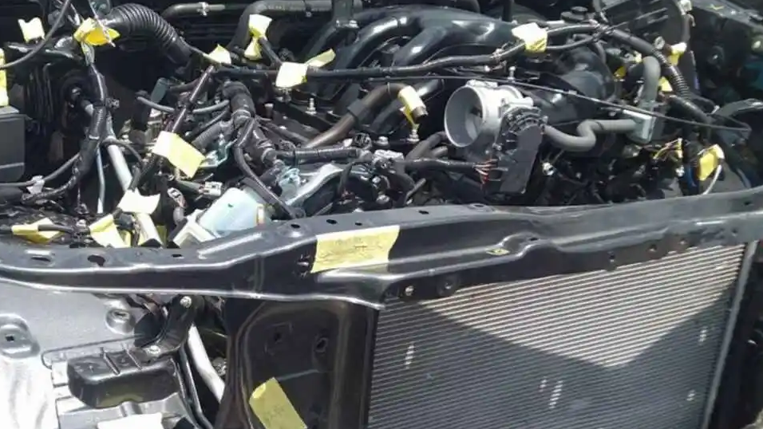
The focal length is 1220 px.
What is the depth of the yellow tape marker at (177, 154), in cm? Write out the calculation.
Edge pixels: (156, 138), (198, 170)
Actual size across the line of sight ≈ 9.9 cm
Apparent size = √((198 − 156)² + (170 − 138)²) = 53 px
Distance from the camera = focal length × actual size ÷ apparent size = 1220 × 9.9 ÷ 53 = 227.9 cm
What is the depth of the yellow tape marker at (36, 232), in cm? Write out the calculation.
Edge pixels: (14, 236), (59, 226)
Actual size across the line of sight ≈ 8.2 cm
Apparent size = √((59 − 14)² + (236 − 226)²) = 46 px
Distance from the camera = focal length × actual size ÷ apparent size = 1220 × 8.2 ÷ 46 = 217.5 cm
